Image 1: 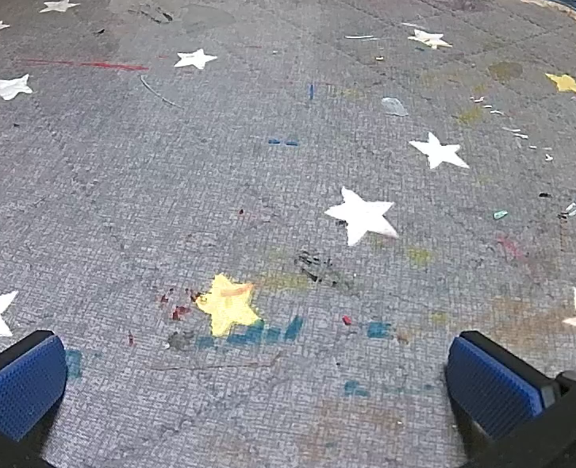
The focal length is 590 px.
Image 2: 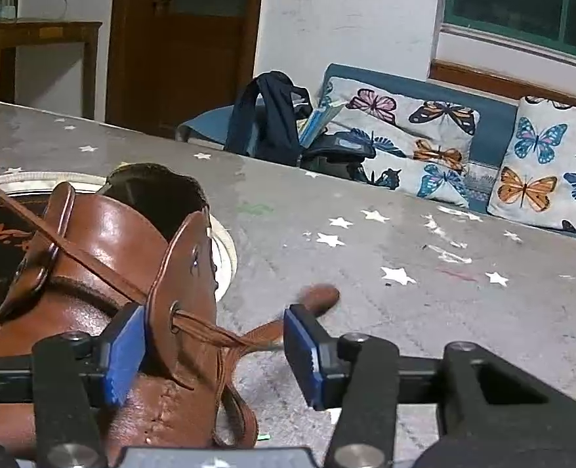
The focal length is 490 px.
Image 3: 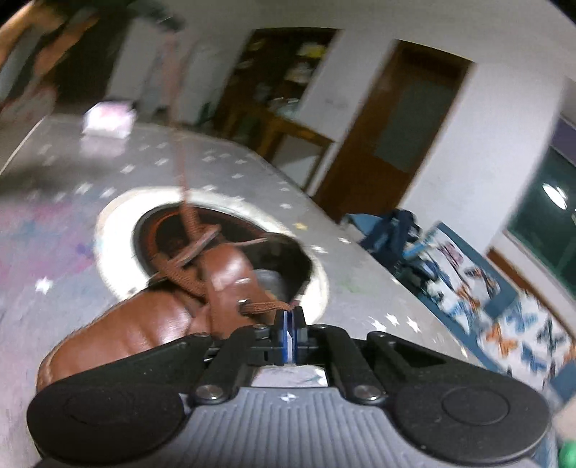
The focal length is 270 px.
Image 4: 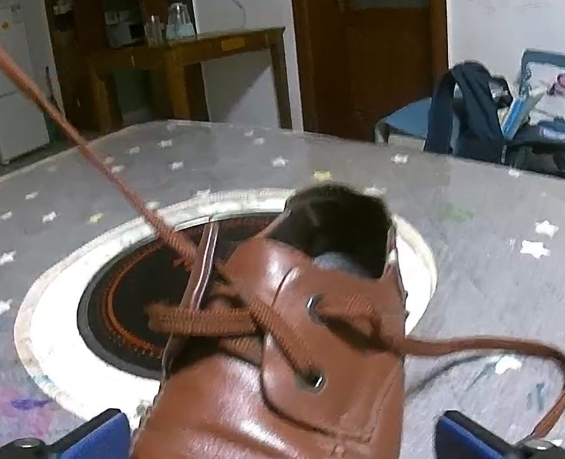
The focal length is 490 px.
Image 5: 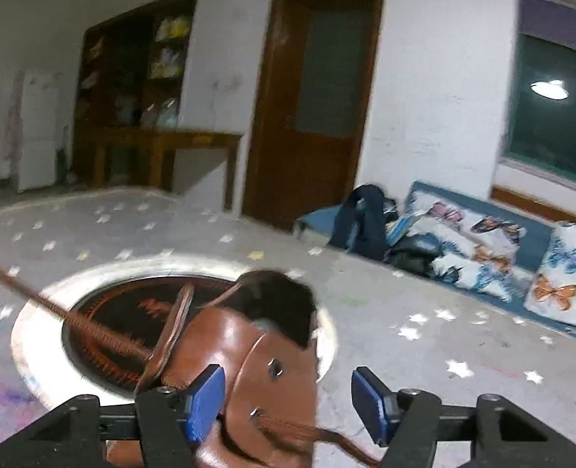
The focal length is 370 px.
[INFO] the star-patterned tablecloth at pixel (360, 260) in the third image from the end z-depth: 0.505 meters
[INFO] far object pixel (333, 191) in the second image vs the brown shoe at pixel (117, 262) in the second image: pixel (333, 191) in the second image
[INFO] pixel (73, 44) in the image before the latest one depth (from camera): 3.979 meters
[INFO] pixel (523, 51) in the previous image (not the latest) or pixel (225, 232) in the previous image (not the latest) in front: pixel (225, 232) in the previous image (not the latest)
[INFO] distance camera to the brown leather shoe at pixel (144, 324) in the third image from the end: 0.132 meters
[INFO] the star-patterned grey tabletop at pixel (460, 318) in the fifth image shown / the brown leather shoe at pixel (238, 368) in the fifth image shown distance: 0.367 meters
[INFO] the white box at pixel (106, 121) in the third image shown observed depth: 0.461 meters
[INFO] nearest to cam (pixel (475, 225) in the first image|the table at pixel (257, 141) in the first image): pixel (475, 225) in the first image
